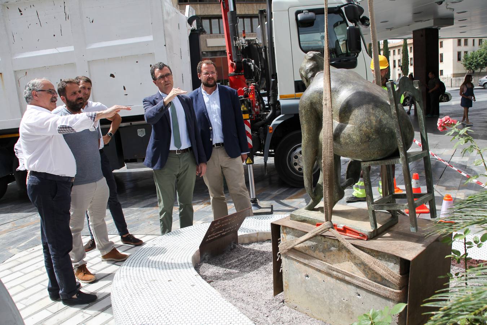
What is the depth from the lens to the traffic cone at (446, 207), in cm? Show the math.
Edges: (449, 193), (444, 217)
Physical size across the view ≈ 21.9 cm
Size in pixels = √((449 - 444)² + (217 - 193)²) = 25 px
Focal length ≈ 360 px
Distance = focal length · physical size / size in pixels = 360 · 21.9 / 25 = 315.4 cm
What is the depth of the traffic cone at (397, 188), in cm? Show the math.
Edges: (393, 178), (402, 192)
Physical size across the view ≈ 21.1 cm
Size in pixels = √((402 - 393)² + (192 - 178)²) = 17 px
Distance = focal length · physical size / size in pixels = 360 · 21.1 / 17 = 446.8 cm
